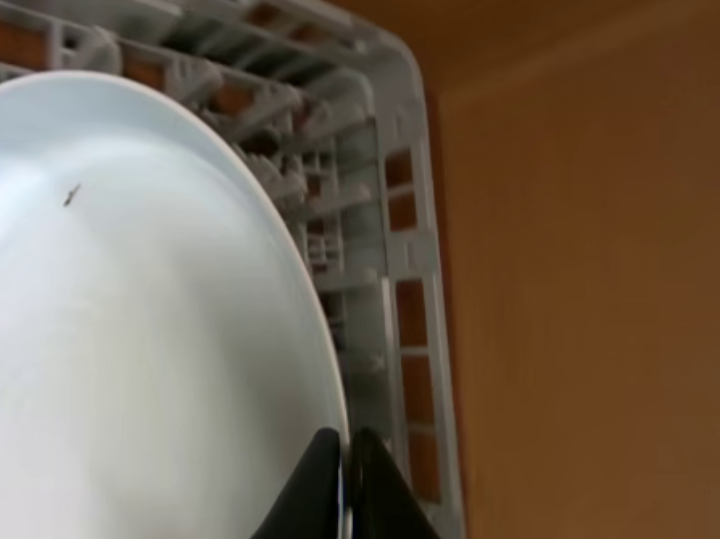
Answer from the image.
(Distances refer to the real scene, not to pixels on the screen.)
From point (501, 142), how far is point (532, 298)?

Around 15.5 centimetres

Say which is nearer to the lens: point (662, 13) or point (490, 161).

Point (662, 13)

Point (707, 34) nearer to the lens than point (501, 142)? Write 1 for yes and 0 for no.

1

